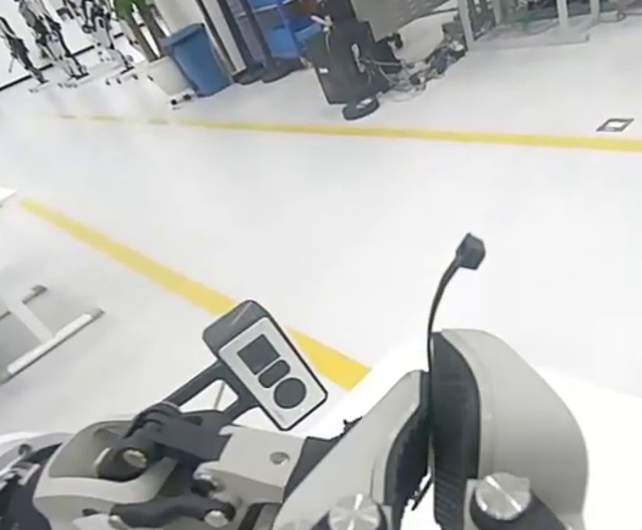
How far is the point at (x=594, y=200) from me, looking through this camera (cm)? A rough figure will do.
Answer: Its depth is about 193 cm.
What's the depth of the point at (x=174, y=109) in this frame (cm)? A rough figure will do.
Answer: 579 cm or so.
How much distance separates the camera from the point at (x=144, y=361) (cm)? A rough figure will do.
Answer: 227 cm, roughly.
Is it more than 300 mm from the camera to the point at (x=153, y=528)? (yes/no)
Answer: no
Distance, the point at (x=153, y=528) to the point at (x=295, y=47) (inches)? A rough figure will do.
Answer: Roughly 208 in.
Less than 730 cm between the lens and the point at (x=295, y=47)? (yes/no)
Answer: yes
